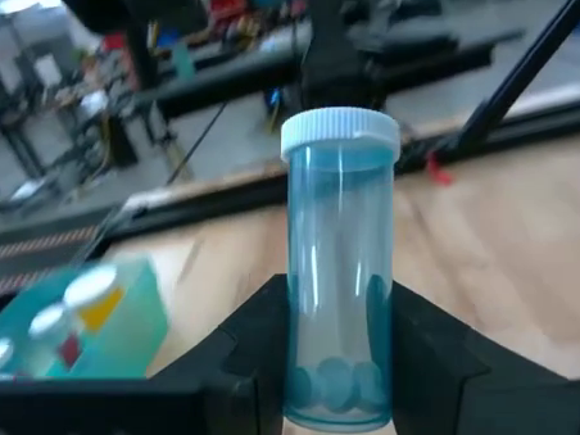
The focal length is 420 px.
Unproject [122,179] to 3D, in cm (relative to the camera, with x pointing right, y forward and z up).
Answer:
(-158.5, 394.2, 36.4)

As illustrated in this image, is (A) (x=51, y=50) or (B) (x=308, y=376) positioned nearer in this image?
(B) (x=308, y=376)

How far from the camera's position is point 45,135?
4.030 meters

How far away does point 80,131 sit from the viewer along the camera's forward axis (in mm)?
4100

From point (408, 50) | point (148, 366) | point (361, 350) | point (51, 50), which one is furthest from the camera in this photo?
point (51, 50)

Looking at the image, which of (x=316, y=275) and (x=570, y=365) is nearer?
(x=316, y=275)

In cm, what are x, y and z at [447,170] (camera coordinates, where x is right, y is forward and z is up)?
(19.0, 50.0, 5.7)

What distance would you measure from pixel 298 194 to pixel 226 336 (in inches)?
1.21

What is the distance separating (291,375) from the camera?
0.264 ft

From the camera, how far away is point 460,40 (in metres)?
0.802

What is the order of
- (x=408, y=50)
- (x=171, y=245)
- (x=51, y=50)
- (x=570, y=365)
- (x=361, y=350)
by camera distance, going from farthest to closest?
(x=51, y=50) > (x=408, y=50) > (x=171, y=245) > (x=570, y=365) > (x=361, y=350)

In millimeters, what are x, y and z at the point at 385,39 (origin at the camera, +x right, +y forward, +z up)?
(204, 886, 381)

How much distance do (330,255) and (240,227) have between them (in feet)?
1.465

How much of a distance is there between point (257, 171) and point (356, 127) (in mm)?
602

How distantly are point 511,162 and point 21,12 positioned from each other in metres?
4.480

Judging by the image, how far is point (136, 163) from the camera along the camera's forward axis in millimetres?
4234

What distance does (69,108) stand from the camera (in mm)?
3993

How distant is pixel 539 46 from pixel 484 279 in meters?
0.290

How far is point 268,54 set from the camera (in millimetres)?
819

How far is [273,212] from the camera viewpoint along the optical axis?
20.90 inches

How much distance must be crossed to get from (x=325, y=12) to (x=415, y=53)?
0.385m

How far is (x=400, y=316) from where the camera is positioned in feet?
0.267
